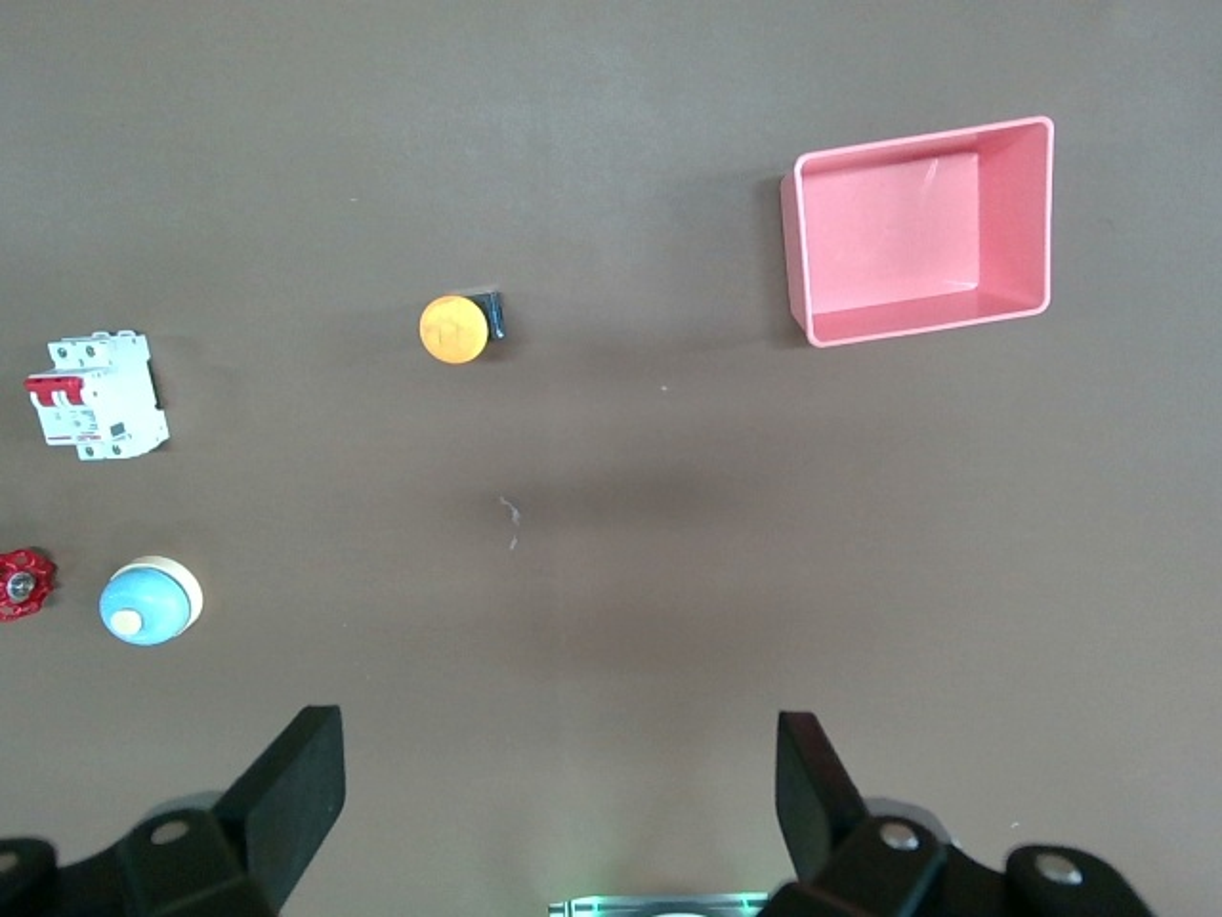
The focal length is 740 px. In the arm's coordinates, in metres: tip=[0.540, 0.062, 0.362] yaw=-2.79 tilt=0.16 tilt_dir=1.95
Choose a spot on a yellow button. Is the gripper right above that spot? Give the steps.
Yellow button: at (455, 323)
Spot straight below the gripper: (591, 403)
Offset right in the picture ~ -0.076 m
Offset up in the picture ~ 0.064 m
Picture right, in the arm's axes = (cos(yaw), sin(yaw)) = (cos(-2.79), sin(-2.79)) = (-0.939, -0.344)
Picture up, in the arm's axes = (-sin(yaw), cos(yaw)) = (0.344, -0.939)
Move = offset right * picture right + offset up * picture up = -0.076 * (-0.939, -0.344) + 0.064 * (0.344, -0.939) = (0.093, -0.034) m
Goal = tip + move = (0.540, 0.062) + (0.093, -0.034) = (0.633, 0.028) m
Distance to move = sqrt(0.093**2 + (-0.034)**2) = 0.099 m
Lined up (within 0.02 m)? 0.099 >= 0.02, so no
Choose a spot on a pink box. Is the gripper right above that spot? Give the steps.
Pink box: at (917, 316)
Spot straight below the gripper: (591, 403)
Offset right in the picture ~ 0.210 m
Offset up in the picture ~ 0.060 m
Picture right, in the arm's axes = (cos(yaw), sin(yaw)) = (cos(-2.79), sin(-2.79)) = (-0.939, -0.344)
Picture up, in the arm's axes = (-sin(yaw), cos(yaw)) = (0.344, -0.939)
Move = offset right * picture right + offset up * picture up = 0.210 * (-0.939, -0.344) + 0.060 * (0.344, -0.939) = (-0.177, -0.129) m
Goal = tip + move = (0.540, 0.062) + (-0.177, -0.129) = (0.363, -0.067) m
Distance to move = sqrt((-0.177)**2 + (-0.129)**2) = 0.219 m
Lined up (within 0.02 m)? 0.219 >= 0.02, so no
